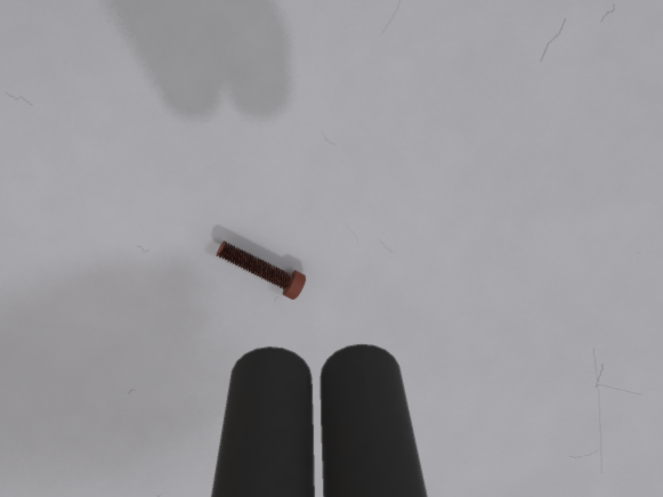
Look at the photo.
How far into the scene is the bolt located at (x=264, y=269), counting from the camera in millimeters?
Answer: Roughly 141 millimeters.
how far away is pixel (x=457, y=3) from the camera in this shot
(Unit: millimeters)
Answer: Roughly 122 millimeters.
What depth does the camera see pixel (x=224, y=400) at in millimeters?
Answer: Roughly 163 millimeters.
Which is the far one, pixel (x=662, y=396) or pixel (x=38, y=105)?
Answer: Pixel (x=662, y=396).
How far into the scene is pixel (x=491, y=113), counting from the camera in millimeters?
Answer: Roughly 131 millimeters.
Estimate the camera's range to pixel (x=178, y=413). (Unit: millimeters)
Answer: Roughly 165 millimeters.
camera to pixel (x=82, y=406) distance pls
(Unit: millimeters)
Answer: Roughly 163 millimeters.
